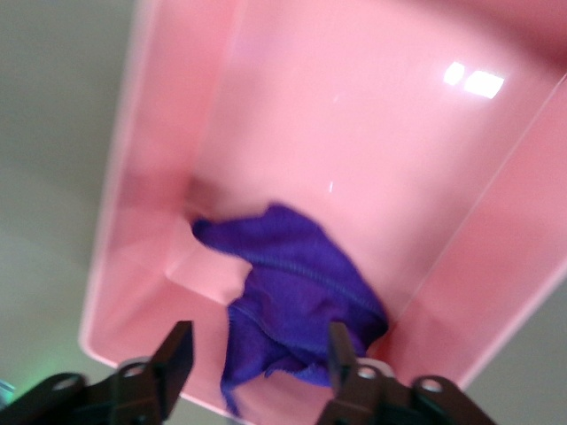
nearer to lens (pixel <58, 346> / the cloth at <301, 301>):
cloth at <301, 301>
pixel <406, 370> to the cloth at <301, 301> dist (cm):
10.2
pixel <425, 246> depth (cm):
28.9
